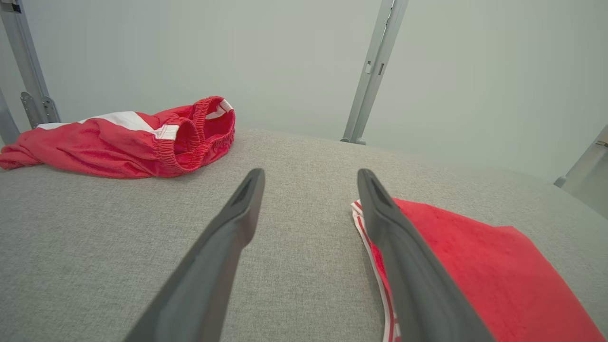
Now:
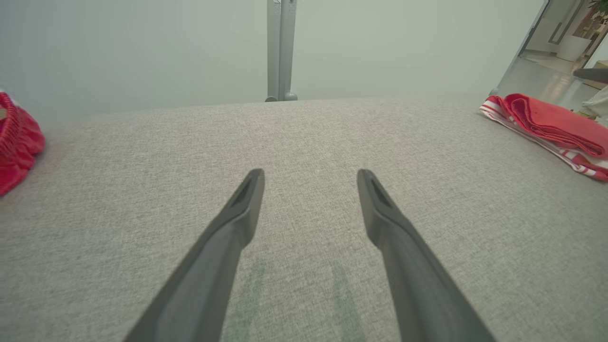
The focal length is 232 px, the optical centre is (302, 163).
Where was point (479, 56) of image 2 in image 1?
[548, 143]
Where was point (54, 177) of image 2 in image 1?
[241, 156]
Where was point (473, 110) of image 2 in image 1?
[513, 184]
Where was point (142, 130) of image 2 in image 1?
[278, 143]
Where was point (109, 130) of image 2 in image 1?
[261, 139]
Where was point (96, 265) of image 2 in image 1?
[269, 198]
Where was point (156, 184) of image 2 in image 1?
[291, 172]
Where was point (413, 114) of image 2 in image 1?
[456, 175]
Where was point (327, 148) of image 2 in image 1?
[386, 180]
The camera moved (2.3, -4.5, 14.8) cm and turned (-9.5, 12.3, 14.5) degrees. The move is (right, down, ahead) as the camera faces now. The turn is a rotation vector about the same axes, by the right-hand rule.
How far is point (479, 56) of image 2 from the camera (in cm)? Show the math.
In image 1: (548, 143)
Lens distortion: too large to triangulate
Estimated depth ≈ 86.4 cm
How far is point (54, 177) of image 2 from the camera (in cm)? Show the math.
In image 1: (241, 156)
Lens distortion: too large to triangulate
Estimated depth ≈ 17.4 cm
